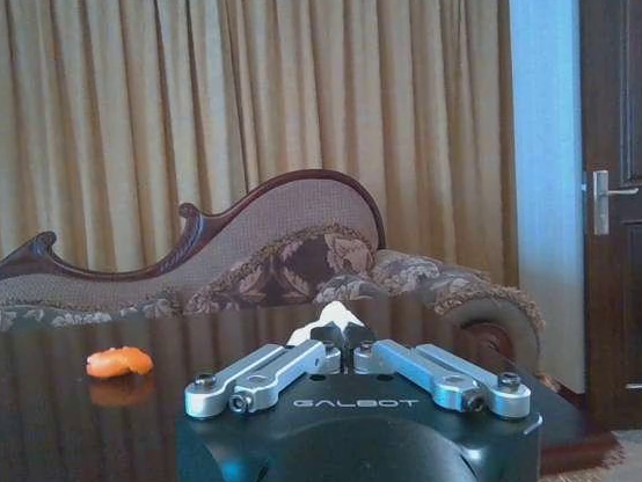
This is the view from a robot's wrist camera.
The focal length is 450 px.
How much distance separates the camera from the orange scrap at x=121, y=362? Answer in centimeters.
46.8 cm
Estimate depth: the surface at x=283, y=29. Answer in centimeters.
236.0 cm
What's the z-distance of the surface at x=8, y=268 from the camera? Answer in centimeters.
173.8 cm
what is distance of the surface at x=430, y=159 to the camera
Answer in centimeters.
252.5 cm
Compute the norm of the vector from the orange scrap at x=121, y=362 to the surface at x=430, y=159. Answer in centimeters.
228.9 cm
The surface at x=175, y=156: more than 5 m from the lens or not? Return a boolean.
False
